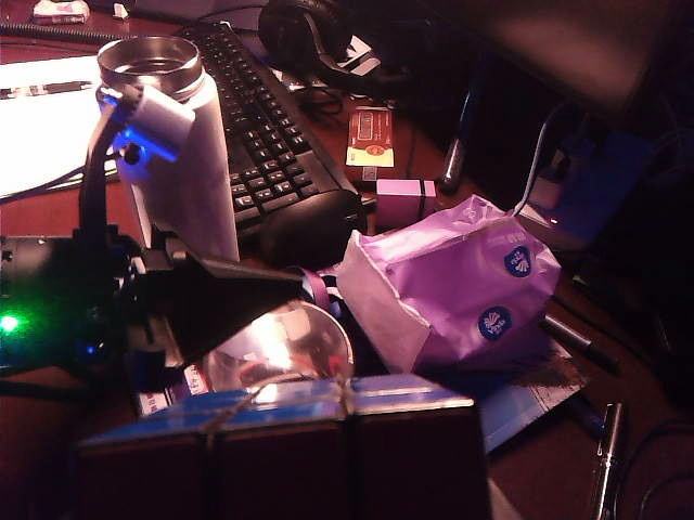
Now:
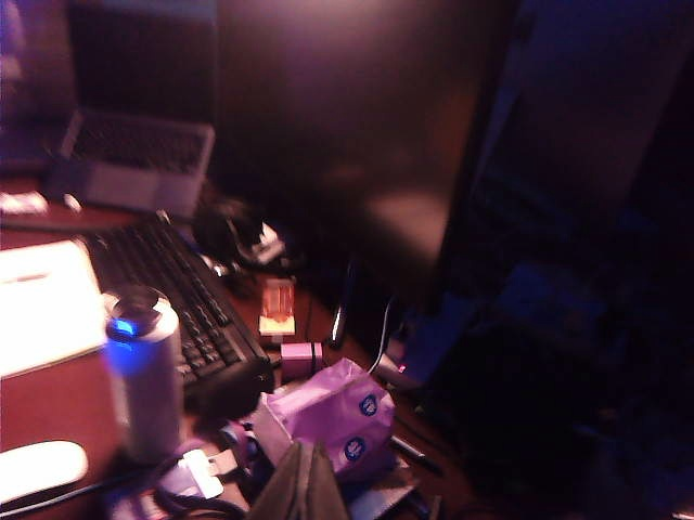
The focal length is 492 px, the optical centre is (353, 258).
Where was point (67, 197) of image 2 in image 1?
[117, 7]
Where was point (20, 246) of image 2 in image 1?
[56, 56]
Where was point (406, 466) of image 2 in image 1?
[567, 356]
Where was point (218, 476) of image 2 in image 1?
[285, 342]
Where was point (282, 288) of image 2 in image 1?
[376, 114]
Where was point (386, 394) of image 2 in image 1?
[544, 249]
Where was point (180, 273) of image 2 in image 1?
[243, 87]
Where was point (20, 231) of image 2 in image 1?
[55, 40]
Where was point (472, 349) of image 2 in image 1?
[654, 205]
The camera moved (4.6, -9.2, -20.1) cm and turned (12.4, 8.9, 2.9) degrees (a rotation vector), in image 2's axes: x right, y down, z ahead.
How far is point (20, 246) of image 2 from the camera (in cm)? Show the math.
Same point in image 1: (56, 56)
Lens distortion: small
With the camera's turn undone = (56, 56) rotated by (-12.4, -8.9, -2.9) degrees = (-44, 174)
Shift in y = 174 - 246 = -72 px
Pixels from centre = 174 - 258 = -84 px
Depth = (focal length * move down - pixels from centre * move ahead) / shift = (492 * (-9.2) - (-84) * (-20.1)) / (-72) = (-4526.4 - 1688.4) / (-72) = -6214.8 / (-72) = 86.3 cm
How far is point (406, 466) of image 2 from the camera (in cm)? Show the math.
Same point in image 1: (567, 356)
Lens distortion: small
With the camera's turn undone = (567, 356) rotated by (-12.4, -8.9, -2.9) degrees = (499, 455)
Shift in x = 499 - 406 = 93 px
Pixels from centre = 499 - 353 = 146 px
Depth = (focal length * move right - pixels from centre * move ahead) / shift = (492 * 4.6 - 146 * (-20.1)) / 93 = (2263.2 - (-2934.6)) / 93 = 5197.8 / 93 = 55.9 cm
